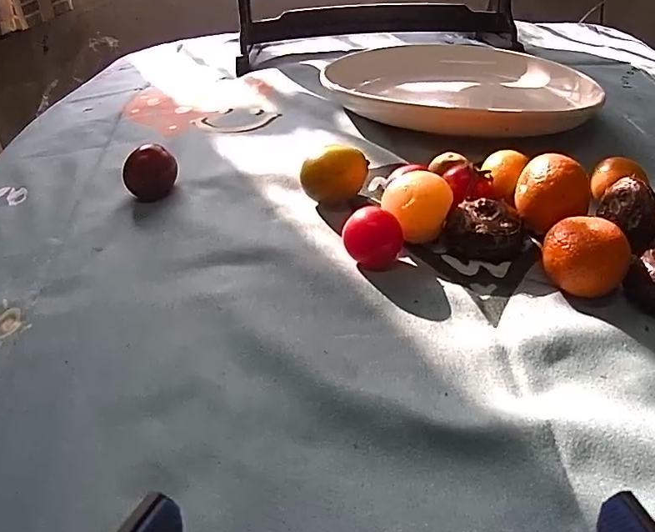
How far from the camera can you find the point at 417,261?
0.27 metres

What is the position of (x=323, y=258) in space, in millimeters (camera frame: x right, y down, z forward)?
(-2, -4, 273)

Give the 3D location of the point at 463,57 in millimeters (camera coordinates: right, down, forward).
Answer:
(145, -240, 534)

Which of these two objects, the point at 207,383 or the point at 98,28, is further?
the point at 98,28

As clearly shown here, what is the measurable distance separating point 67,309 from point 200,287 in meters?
0.08

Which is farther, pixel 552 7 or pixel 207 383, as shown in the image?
pixel 552 7

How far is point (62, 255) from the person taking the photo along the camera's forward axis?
12.07 inches

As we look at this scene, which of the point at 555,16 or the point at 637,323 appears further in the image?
the point at 555,16

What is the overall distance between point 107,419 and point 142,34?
1.25 metres

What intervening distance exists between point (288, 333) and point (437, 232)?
0.10 meters

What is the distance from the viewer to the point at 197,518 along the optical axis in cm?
15.9

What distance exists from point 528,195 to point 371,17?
0.48 metres

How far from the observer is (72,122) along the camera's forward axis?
1.607 feet

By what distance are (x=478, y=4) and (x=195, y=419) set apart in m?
1.30

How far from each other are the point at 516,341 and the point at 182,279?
0.17 meters

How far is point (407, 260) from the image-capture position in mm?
269

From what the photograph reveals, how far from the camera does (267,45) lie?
2.305 feet

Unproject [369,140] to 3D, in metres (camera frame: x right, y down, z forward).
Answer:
(0.031, -0.098, 0.391)

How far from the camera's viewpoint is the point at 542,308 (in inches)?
9.04

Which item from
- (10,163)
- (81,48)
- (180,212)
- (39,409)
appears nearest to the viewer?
(39,409)

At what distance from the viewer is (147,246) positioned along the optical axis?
0.993 ft

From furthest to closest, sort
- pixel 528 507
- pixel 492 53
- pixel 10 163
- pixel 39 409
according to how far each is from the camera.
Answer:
pixel 492 53
pixel 10 163
pixel 39 409
pixel 528 507

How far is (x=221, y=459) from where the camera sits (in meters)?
0.18
